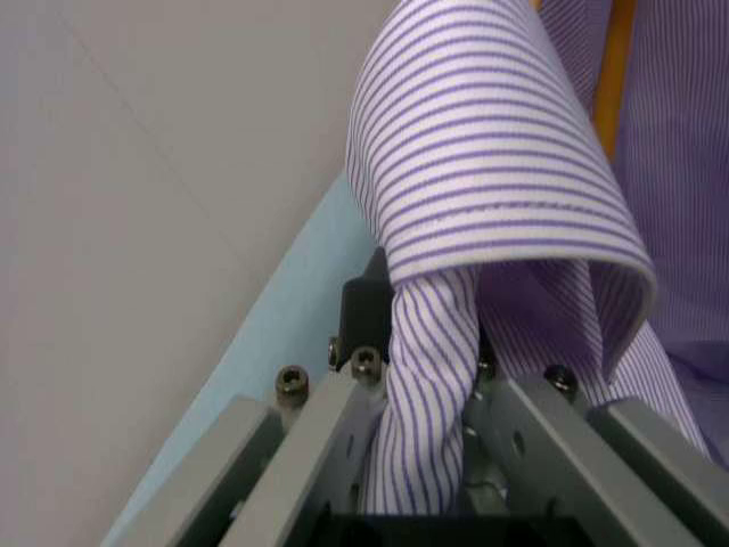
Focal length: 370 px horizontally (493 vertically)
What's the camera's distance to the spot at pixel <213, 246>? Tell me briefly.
Around 48.8 centimeters.
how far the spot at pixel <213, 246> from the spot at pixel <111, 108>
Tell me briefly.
Roughly 16.0 centimeters.
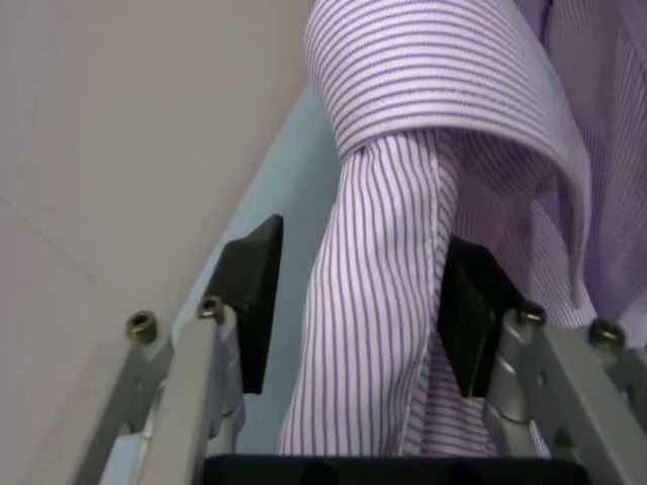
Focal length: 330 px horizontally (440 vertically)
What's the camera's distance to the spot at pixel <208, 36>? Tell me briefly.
Around 53.3 centimeters.
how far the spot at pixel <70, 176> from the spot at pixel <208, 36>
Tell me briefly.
Roughly 26.2 centimeters.
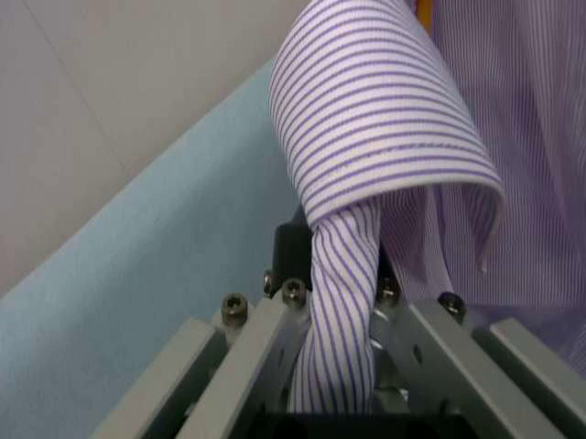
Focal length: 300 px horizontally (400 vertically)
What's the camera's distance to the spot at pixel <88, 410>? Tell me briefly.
Around 34.4 centimeters.
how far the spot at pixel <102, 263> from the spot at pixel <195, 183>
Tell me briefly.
Roughly 13.1 centimeters.
